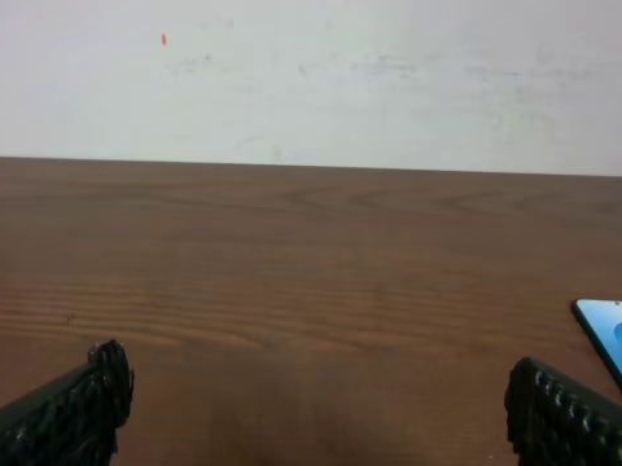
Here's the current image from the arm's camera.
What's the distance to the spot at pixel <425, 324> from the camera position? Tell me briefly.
It's about 344 mm away.
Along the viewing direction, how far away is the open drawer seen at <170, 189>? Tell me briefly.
The camera can't see the open drawer from here.
